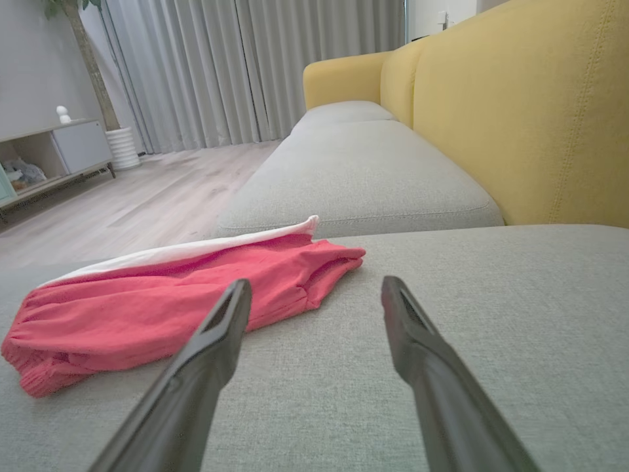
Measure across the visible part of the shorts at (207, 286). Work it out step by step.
Actual span: about 28.6 cm
Edges: (1, 351), (338, 245)
Apparent span = sqrt((338 - 1)^2 + (351 - 245)^2) = 353 px
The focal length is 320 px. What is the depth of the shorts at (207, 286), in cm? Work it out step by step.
Distance from the camera = focal length * actual span / apparent span = 320 * 28.6 / 353 = 25.9 cm
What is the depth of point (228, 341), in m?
0.09
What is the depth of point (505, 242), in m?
0.37
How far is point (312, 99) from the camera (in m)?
2.62
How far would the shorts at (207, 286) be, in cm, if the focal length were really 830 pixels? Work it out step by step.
Distance from the camera = focal length * actual span / apparent span = 830 * 28.6 / 353 = 67.2 cm
